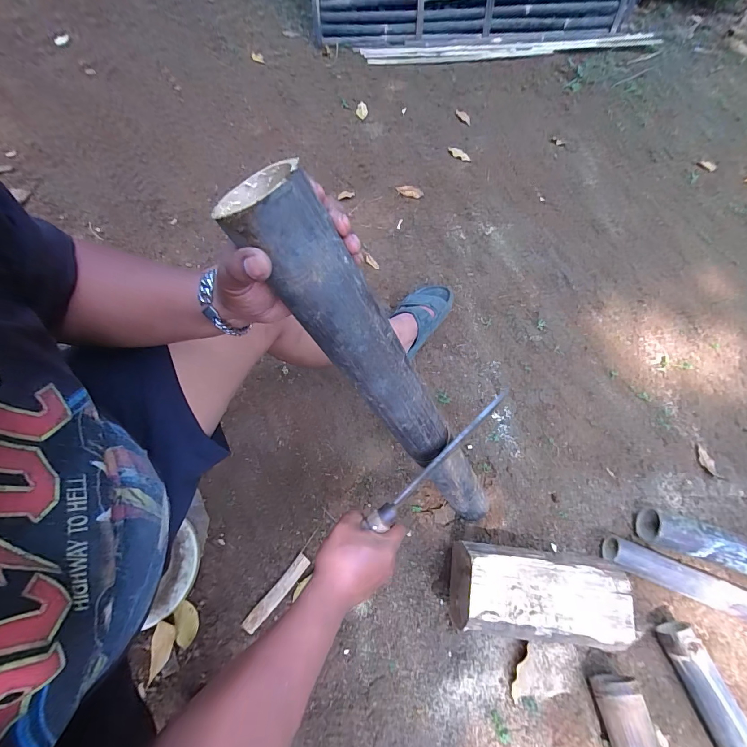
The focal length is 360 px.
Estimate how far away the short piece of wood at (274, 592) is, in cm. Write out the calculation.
Opposite edges: (307, 557), (245, 631)
Actual span: about 17.5 cm
Span in pixels = sqrt((307 - 245)^2 + (631 - 557)^2) = 97 px
Depth = focal length * actual span / span in pixels = 360 * 17.5 / 97 = 64.9 cm
